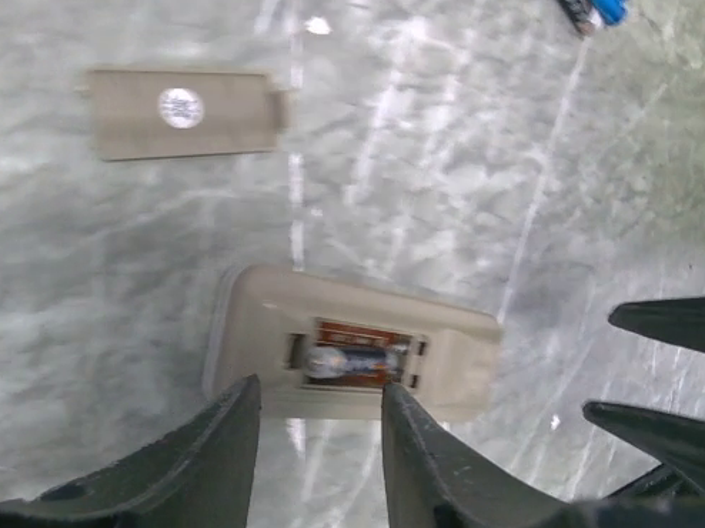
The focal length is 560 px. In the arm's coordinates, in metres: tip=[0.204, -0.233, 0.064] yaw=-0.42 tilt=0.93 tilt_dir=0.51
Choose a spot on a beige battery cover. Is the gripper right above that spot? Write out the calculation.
Beige battery cover: at (150, 112)
Going straight down, the gripper lands at: (262, 368)
Error right in the picture ≈ -0.025 m
Error up in the picture ≈ 0.075 m
Picture right, in the arm's axes = (cos(yaw), sin(yaw)) = (cos(-0.42), sin(-0.42)) = (0.913, -0.408)
Picture up, in the arm's axes = (-sin(yaw), cos(yaw)) = (0.408, 0.913)
Move = error right * picture right + error up * picture up = -0.025 * (0.913, -0.408) + 0.075 * (0.408, 0.913) = (0.008, 0.079) m
New position = tip + move = (0.204, -0.233) + (0.008, 0.079) = (0.212, -0.154) m
Distance to move = sqrt(0.008^2 + 0.079^2) = 0.079 m
Lined up (within 0.02 m)? 0.079 >= 0.02, so no
